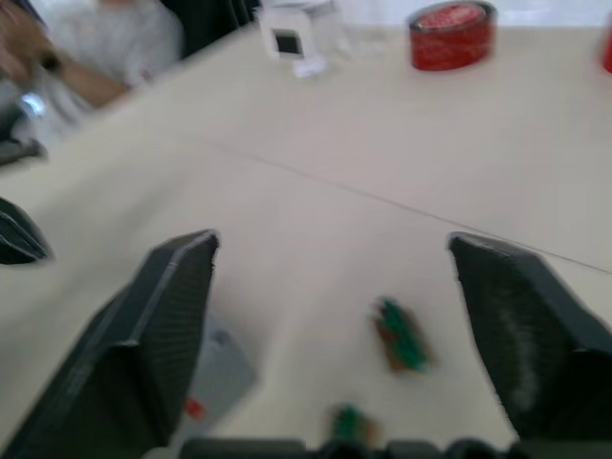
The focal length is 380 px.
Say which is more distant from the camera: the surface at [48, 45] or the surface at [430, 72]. surface at [48, 45]
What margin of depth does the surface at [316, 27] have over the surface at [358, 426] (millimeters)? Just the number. 383
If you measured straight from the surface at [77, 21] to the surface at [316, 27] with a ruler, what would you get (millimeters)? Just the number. 662
